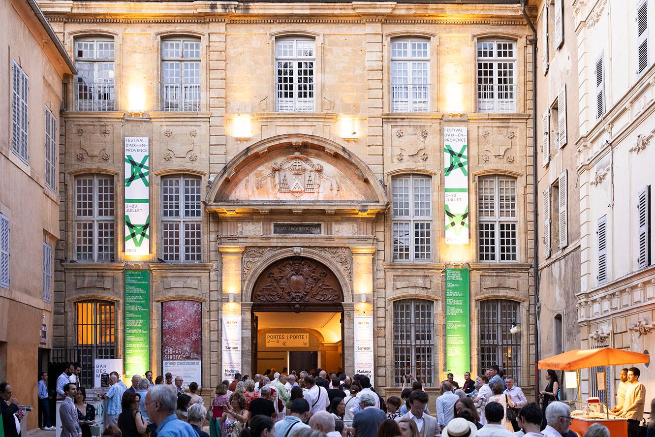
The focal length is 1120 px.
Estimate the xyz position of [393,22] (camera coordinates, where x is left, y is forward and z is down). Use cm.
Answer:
(-183, 3095, -544)

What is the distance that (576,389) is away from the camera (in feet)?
80.6

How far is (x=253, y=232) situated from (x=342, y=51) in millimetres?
5604

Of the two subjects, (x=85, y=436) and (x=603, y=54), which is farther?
(x=603, y=54)

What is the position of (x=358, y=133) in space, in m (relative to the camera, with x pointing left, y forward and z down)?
(-0.84, 30.62, -2.33)

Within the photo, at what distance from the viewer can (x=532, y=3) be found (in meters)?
30.6

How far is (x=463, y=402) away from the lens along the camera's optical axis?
1062cm

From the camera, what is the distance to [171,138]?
3043 cm

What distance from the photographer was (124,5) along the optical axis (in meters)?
30.3

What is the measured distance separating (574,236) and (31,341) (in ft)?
42.3

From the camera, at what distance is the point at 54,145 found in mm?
29473

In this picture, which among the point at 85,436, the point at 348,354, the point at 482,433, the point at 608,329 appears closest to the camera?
the point at 482,433

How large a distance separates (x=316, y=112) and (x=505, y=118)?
5212mm

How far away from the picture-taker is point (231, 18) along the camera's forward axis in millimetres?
30697

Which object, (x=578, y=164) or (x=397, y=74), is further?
(x=397, y=74)

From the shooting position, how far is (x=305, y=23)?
3092cm

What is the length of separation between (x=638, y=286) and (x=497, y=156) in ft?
38.2

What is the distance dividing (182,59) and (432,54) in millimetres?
6936

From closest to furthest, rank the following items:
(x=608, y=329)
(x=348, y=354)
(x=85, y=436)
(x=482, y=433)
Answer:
1. (x=482, y=433)
2. (x=85, y=436)
3. (x=608, y=329)
4. (x=348, y=354)

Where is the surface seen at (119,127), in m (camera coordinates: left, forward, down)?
(5.68, 30.45, -2.48)

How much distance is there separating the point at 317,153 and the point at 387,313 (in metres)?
4.78

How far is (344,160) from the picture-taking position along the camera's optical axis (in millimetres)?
30476
